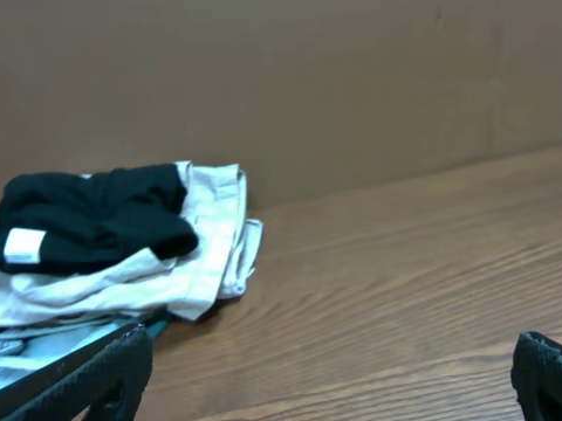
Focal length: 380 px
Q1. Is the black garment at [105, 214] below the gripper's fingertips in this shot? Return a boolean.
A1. False.

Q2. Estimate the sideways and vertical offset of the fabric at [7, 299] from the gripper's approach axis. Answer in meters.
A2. Left by 0.303 meters and down by 0.155 meters.

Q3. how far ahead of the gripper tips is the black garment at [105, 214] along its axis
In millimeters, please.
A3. Approximately 299 millimeters.

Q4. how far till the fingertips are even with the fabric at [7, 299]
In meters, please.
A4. Approximately 0.205 meters.

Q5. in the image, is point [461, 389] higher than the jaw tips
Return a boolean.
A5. False.

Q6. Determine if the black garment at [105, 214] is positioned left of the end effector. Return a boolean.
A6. True

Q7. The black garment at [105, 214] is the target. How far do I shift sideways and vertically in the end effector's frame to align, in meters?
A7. Left by 0.251 meters and down by 0.113 meters.

